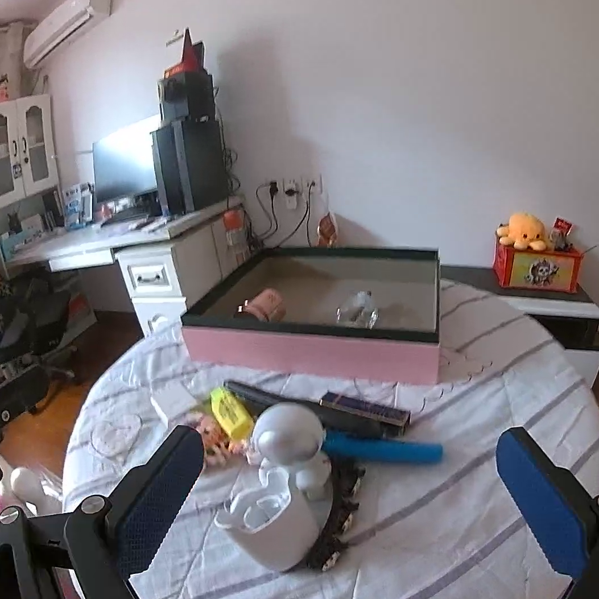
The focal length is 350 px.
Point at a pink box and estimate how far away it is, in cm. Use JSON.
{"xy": [314, 281], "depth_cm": 53.6}
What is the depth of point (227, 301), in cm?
44.3
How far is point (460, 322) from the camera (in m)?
0.41
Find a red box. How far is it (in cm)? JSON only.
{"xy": [520, 268], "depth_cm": 113.7}
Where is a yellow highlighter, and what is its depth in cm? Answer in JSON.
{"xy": [229, 412], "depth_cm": 26.1}
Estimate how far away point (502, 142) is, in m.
1.10
